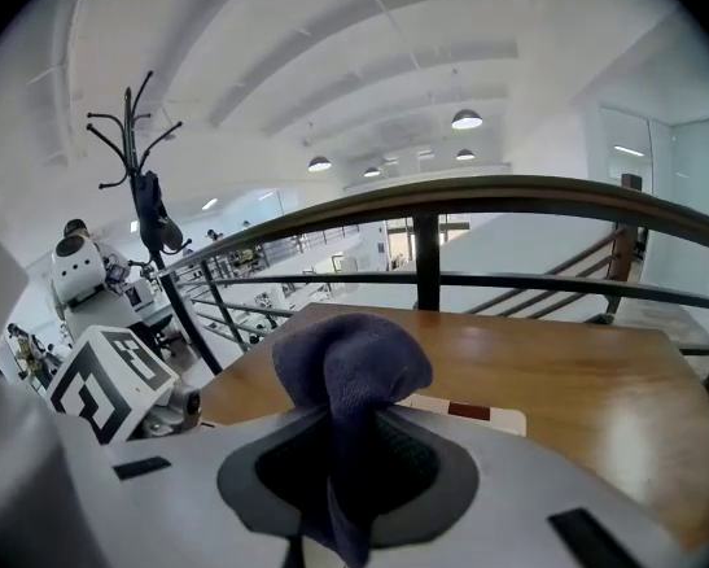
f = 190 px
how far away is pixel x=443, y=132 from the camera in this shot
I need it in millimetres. It's about 4953 millimetres away.
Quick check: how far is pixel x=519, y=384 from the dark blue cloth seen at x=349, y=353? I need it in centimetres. About 29.5 centimetres apart.
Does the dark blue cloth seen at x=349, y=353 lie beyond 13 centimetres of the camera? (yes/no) No
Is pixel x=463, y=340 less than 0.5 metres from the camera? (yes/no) Yes
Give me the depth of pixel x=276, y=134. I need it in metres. The depth is 4.438 metres.
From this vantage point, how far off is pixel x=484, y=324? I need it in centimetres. I'd say 36.6 centimetres.
